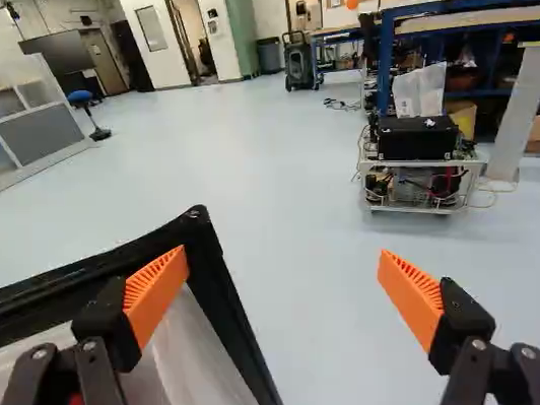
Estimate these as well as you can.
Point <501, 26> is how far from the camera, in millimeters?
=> 1415
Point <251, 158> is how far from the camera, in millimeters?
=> 2319
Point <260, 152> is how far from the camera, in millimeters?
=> 2403
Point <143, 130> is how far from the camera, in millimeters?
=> 3868
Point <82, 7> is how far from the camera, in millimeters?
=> 6880
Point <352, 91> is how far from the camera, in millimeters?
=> 3761
